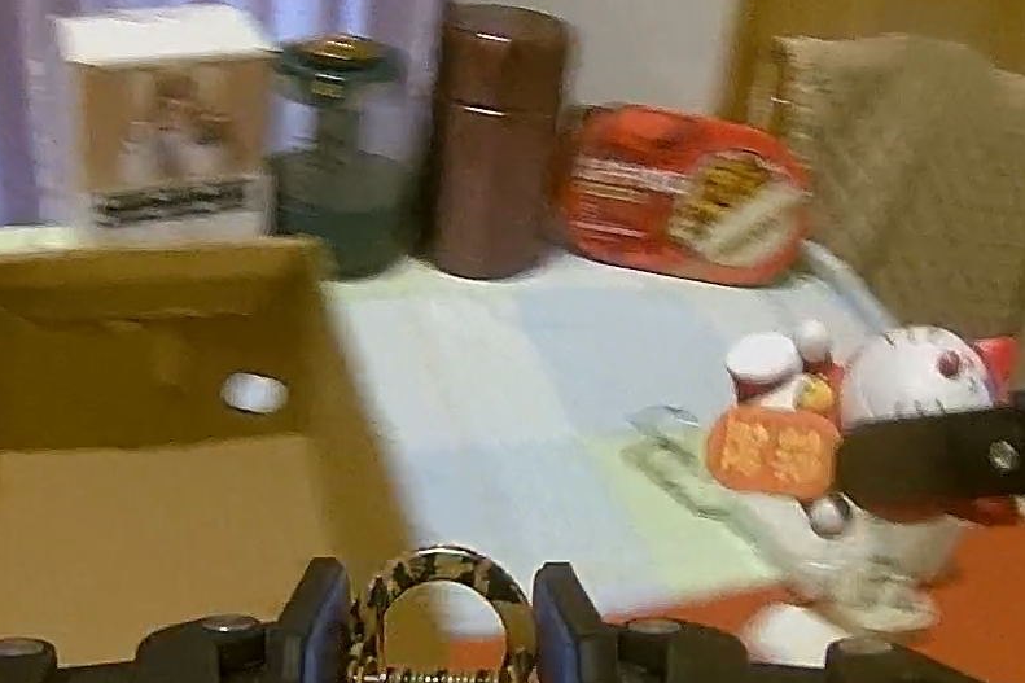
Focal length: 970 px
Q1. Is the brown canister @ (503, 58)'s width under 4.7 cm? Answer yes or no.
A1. No

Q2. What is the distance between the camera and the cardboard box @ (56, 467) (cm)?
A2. 51.7 cm

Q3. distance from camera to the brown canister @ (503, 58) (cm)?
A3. 67.3 cm

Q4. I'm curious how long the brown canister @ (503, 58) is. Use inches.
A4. 8.2 in

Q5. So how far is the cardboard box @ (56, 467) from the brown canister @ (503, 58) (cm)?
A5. 41.0 cm

